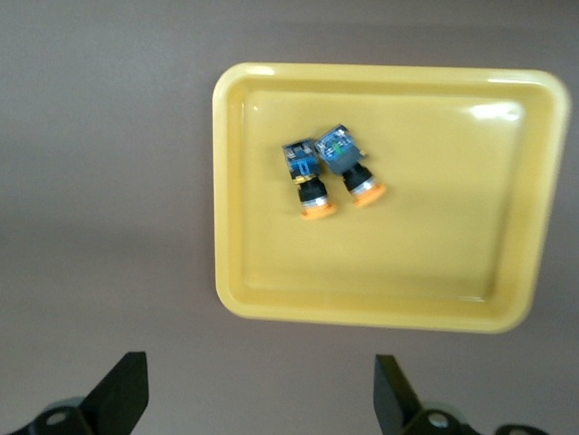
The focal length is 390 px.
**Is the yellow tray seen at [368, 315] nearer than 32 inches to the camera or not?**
Yes.

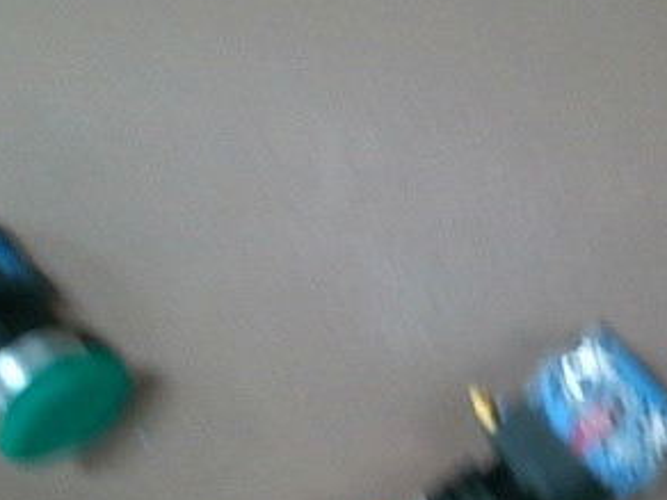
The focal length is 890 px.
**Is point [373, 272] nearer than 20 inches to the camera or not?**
Yes.

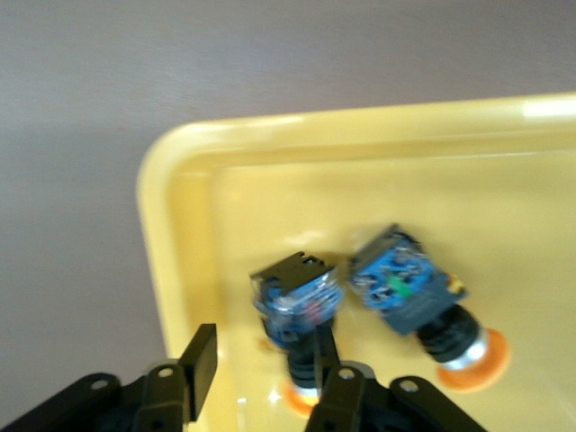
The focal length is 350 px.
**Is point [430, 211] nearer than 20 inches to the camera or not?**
Yes.

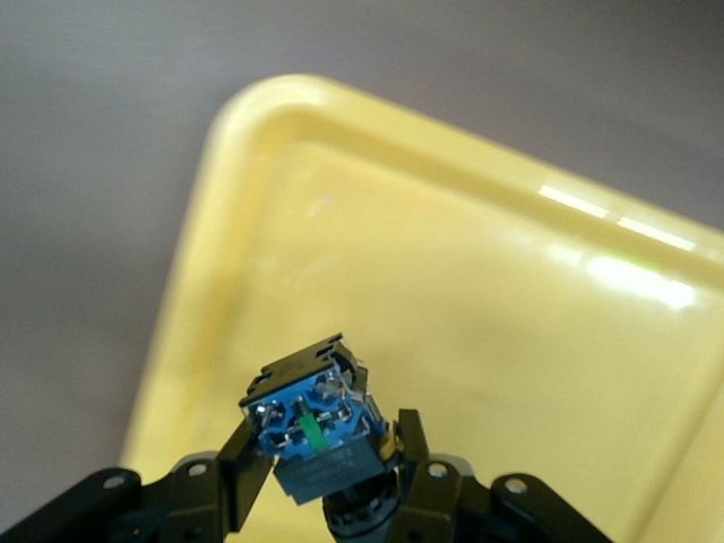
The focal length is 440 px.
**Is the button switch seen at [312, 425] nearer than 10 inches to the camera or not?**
Yes.

